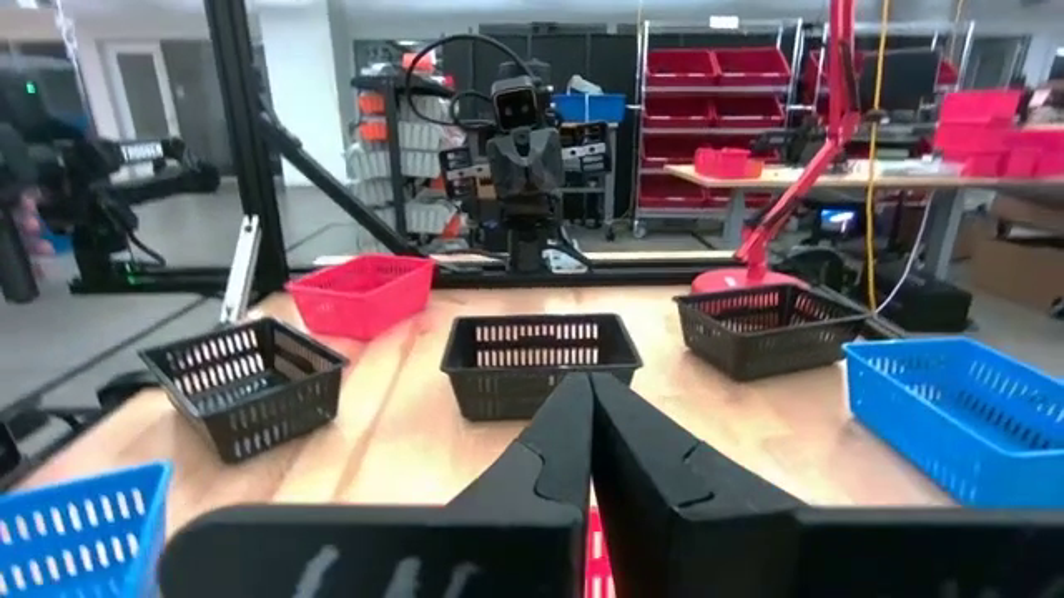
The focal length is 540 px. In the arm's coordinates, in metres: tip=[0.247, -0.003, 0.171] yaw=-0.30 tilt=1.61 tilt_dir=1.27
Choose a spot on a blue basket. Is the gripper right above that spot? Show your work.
Blue basket: pixel (970, 434)
Where the gripper would land: below the image
Error right in the image ≈ 0.240 m
Error up in the image ≈ 0.177 m
Image right, in the arm's axes = (cos(yaw), sin(yaw)) = (cos(-0.30), sin(-0.30)) = (0.955, -0.296)
Image up, in the arm's axes = (-sin(yaw), cos(yaw)) = (0.296, 0.955)
Move = error right × image right + error up × image up = 0.240 × (0.955, -0.296) + 0.177 × (0.296, 0.955) = (0.282, 0.098) m
Target = tip + move = (0.247, -0.003) + (0.282, 0.098) = (0.529, 0.095) m
Length of the move = √(0.282² + 0.098²) = 0.299 m
Lined up (within 0.02 m)? 0.299 ≥ 0.02, so no
